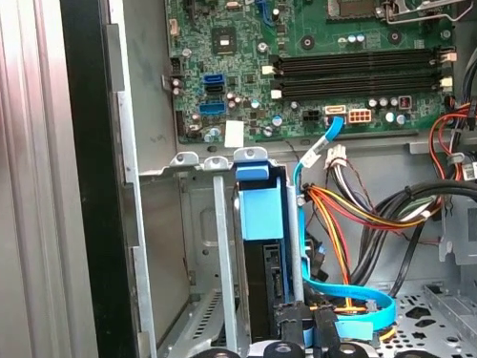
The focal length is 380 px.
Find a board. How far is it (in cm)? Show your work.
Position in the image: (223, 37)
Endpoints: (170, 47), (451, 43)
Apparent size = sqrt((451 - 170)**2 + (47 - 43)**2) = 281 px
True size ~ 24.7 cm
Distance from the camera = focal length * true size / apparent size = 380 * 24.7 / 281 = 33.4 cm
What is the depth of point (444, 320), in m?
0.297
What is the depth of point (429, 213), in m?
0.297
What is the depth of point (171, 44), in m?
0.333
